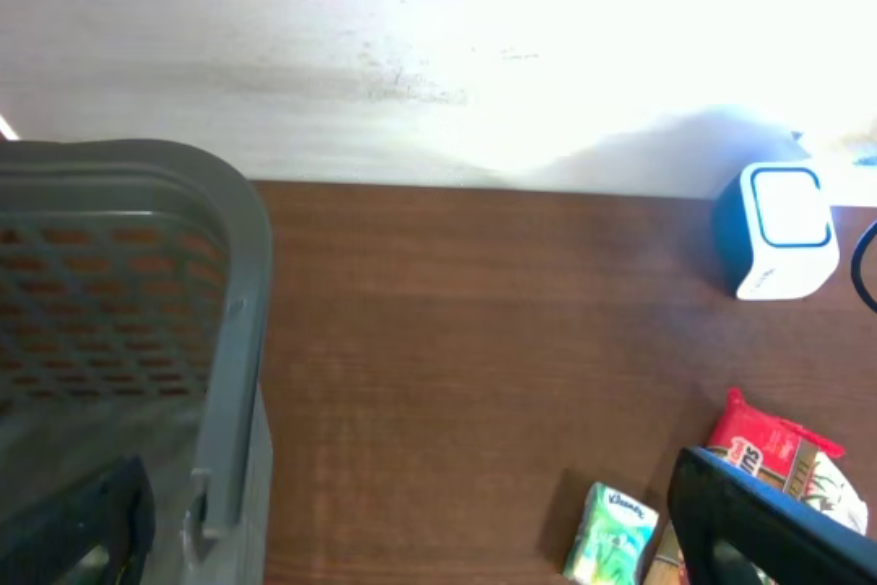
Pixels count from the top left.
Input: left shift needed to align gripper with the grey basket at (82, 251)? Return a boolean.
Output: true
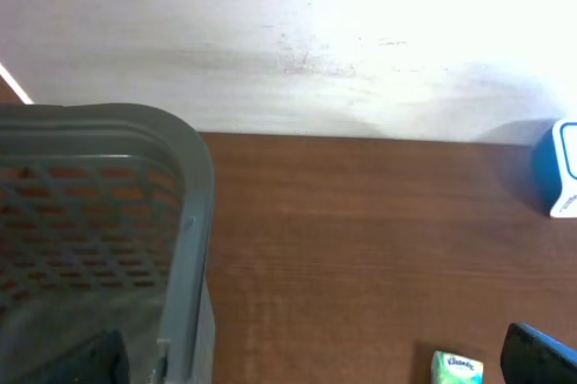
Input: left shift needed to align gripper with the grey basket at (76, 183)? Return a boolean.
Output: true
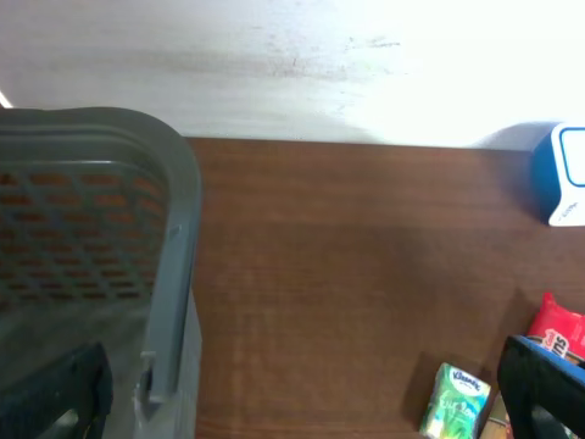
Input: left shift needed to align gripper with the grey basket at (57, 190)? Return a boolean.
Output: true
